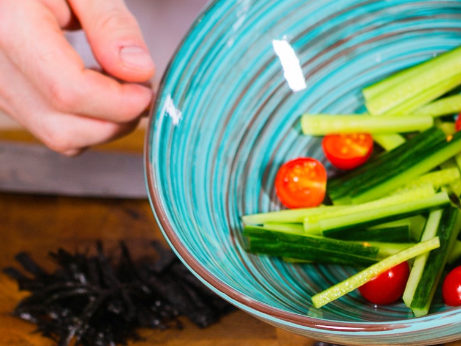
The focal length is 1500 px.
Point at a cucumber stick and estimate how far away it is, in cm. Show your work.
Pixel: (372, 272)
Edge pixels: (311, 303), (437, 239)
Apparent span = sqrt((437 - 311)^2 + (303 - 239)^2) = 141 px
Physical span: about 6.1 cm
Distance = focal length * physical span / apparent span = 1500 * 6.1 / 141 = 64.9 cm
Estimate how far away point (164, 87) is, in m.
0.68
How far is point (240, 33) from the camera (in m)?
0.70
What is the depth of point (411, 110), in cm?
70.1
